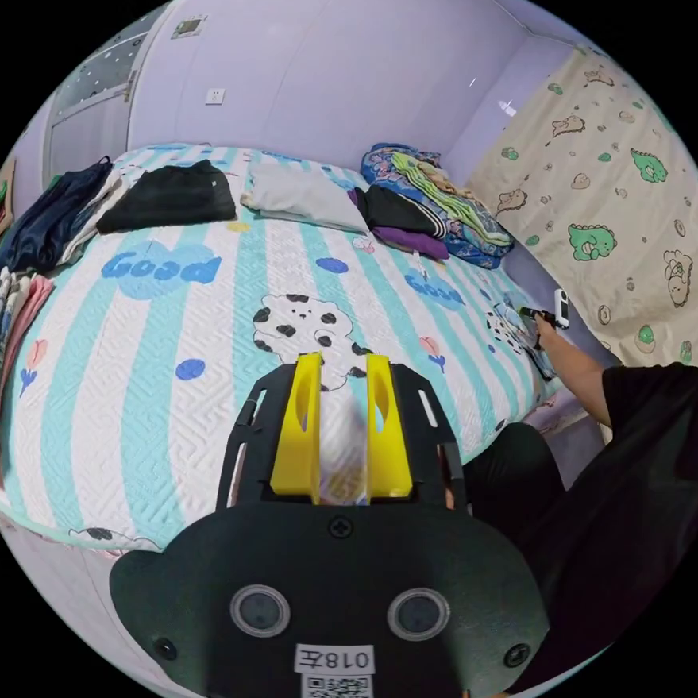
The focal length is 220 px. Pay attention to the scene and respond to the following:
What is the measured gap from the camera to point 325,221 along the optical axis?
0.568 metres

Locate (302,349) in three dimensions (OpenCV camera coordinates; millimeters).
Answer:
(-67, 1, 319)

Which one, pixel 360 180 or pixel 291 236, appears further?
pixel 360 180

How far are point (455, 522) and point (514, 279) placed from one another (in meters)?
1.451

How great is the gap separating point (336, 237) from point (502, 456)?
27.16 inches

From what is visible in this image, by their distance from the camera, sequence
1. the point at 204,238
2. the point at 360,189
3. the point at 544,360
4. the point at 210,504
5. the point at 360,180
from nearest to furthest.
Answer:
the point at 210,504 < the point at 204,238 < the point at 544,360 < the point at 360,189 < the point at 360,180

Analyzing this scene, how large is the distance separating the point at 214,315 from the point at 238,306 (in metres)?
0.042

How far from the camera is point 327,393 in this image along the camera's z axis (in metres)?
0.293

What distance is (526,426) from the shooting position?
1.446 ft

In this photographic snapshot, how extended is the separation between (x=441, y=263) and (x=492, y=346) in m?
0.396

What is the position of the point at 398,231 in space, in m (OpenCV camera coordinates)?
(0.159, -0.380, 0.656)

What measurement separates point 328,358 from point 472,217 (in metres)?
0.955

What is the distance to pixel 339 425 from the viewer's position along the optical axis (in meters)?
0.273

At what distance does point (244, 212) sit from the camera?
494mm

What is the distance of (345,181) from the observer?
1021 millimetres

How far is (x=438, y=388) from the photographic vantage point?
38.7cm

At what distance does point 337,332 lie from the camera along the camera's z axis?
1.209ft

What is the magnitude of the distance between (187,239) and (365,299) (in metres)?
0.407

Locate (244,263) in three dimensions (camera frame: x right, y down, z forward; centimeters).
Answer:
(-20.0, -16.6, 38.6)

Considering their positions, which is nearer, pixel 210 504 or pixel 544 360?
pixel 210 504

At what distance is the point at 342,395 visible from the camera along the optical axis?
0.299 metres

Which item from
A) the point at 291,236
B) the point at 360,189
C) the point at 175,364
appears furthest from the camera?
the point at 360,189

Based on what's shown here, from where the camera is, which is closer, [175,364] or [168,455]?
[168,455]
